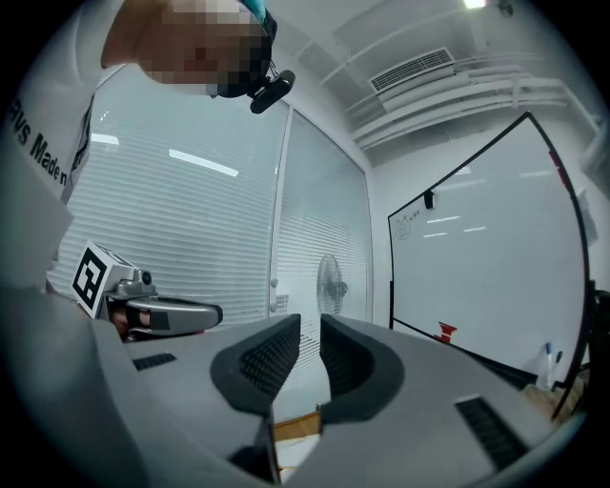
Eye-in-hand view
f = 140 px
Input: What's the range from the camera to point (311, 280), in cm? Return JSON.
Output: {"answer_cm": 75.5}
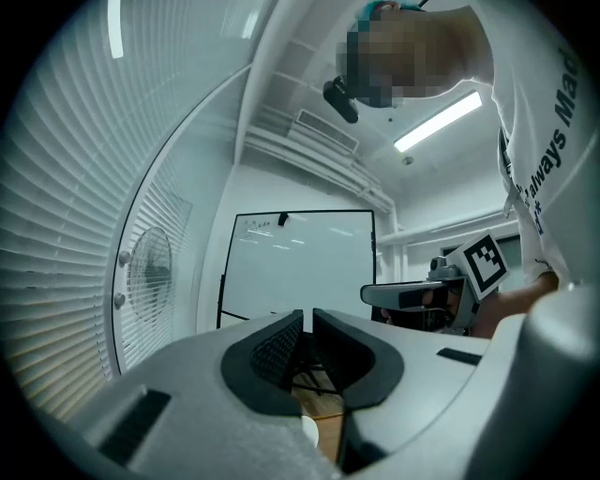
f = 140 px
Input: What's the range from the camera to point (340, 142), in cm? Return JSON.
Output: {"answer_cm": 149.5}
